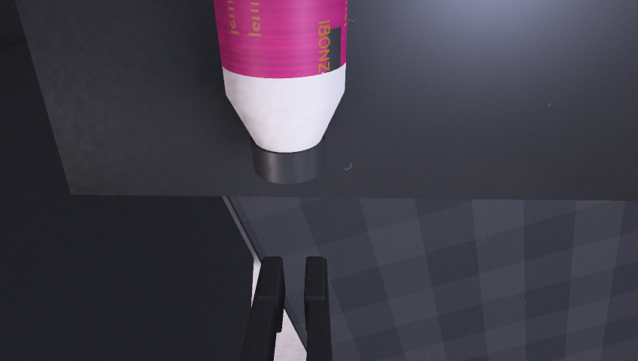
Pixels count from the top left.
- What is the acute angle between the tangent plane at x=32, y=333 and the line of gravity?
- Around 0 degrees
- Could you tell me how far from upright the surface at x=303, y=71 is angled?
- Around 74 degrees
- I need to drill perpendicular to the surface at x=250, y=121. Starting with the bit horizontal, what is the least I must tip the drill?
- Around 41 degrees
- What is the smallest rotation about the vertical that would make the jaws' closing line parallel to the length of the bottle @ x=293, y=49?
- Around 90 degrees
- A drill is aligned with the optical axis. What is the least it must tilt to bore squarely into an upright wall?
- Around 58 degrees
